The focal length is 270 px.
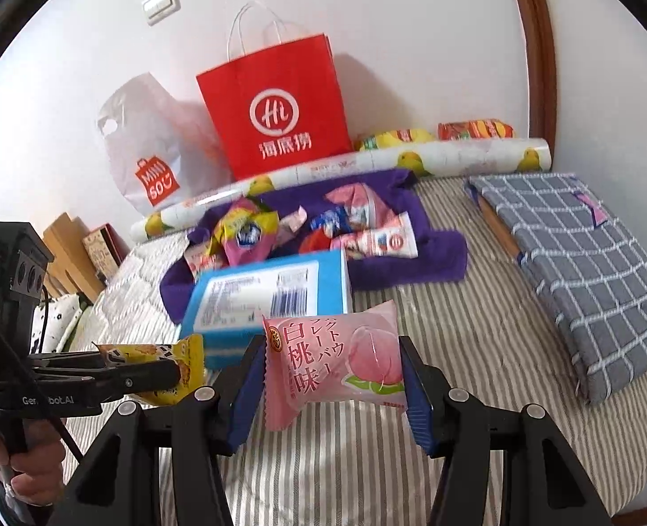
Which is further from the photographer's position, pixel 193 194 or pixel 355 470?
pixel 193 194

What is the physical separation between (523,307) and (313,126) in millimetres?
407

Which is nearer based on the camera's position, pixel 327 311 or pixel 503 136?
pixel 327 311

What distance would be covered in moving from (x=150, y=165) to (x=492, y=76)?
751 millimetres

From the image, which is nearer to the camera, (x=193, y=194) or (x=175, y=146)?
(x=175, y=146)

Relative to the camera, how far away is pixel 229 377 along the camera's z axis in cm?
8.5

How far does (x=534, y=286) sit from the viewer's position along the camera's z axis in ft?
0.744

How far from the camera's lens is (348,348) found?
0.108m

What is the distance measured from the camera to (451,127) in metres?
0.469

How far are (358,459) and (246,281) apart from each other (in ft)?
0.594

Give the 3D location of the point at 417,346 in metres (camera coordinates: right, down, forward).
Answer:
(0.083, 0.073, 0.223)

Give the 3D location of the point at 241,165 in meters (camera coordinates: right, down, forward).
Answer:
(-0.156, -0.185, 0.482)

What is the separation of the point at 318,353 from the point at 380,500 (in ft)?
0.440

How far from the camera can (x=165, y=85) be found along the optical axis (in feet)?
1.508

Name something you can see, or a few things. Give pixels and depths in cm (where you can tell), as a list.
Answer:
- yellow bag [191, 363]: 17.3 cm
- grey checked cushion [585, 271]
- white Miniso plastic bag [148, 146]: 40.2 cm
- pink peach-flavour snack packet [335, 364]: 10.6 cm
- blue box [264, 298]: 22.6 cm
- fruit-print roll [416, 160]: 40.2 cm

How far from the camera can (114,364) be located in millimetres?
134

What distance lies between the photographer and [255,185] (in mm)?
442

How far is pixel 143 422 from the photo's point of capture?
61 millimetres
